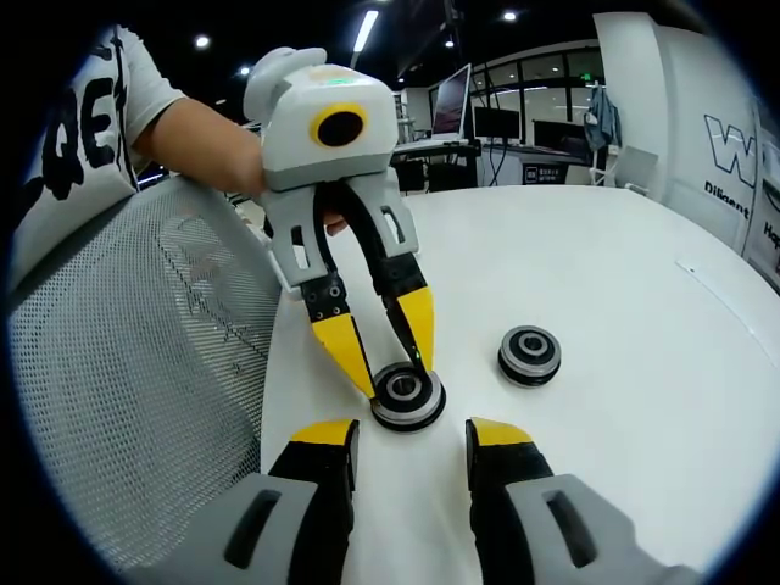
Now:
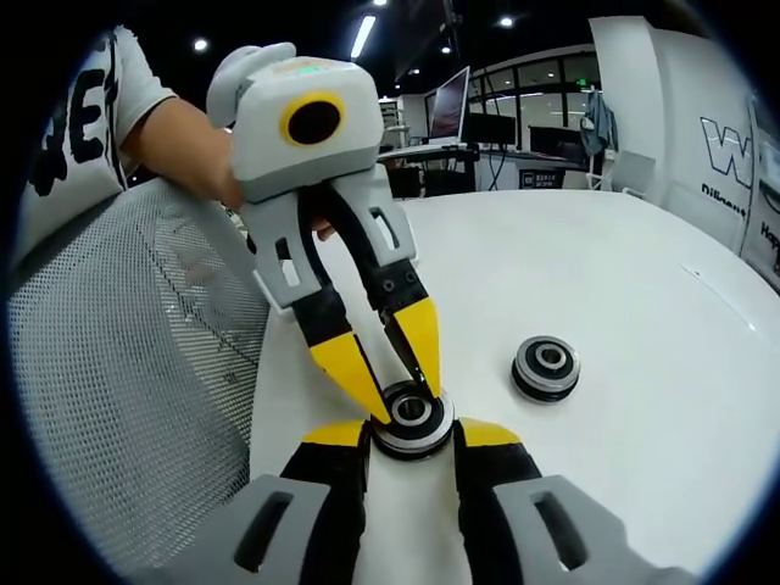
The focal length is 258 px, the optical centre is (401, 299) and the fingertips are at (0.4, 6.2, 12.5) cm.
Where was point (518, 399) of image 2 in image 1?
[503, 382]
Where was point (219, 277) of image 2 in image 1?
[224, 271]
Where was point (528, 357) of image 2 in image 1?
[512, 344]
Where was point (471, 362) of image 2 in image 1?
[461, 347]
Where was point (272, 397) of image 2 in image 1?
[282, 376]
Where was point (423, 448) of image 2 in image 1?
[413, 420]
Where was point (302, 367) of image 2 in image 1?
[307, 346]
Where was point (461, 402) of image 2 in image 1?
[450, 383]
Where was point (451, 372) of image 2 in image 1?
[442, 355]
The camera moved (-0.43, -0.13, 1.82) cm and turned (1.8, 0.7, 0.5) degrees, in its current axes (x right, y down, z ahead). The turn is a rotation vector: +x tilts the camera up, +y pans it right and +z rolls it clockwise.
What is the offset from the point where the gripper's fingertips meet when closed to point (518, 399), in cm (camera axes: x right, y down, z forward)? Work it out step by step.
Same point in image 1: (503, 382)
Lens distortion: too large to triangulate
Depth ≈ 13.1 cm
Right of the camera ≈ 6.8 cm
Down from the camera ≈ 5.8 cm
From the fingertips = (right, down, depth) − fingertips = (6.8, 5.8, 13.1) − (0.4, 6.2, 12.5) = (6.4, -0.4, 0.6) cm
Would closing now pinch that exact spot? no
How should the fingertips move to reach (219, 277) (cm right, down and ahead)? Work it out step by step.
Same point in image 1: (224, 271)
Lens distortion: too large to triangulate
Depth ≈ 20.6 cm
Right of the camera ≈ -17.8 cm
Down from the camera ≈ -2.2 cm
From the fingertips = (right, down, depth) − fingertips = (-17.8, -2.2, 20.6) − (0.4, 6.2, 12.5) = (-18.2, -8.4, 8.1) cm
Would closing now pinch that exact spot? no
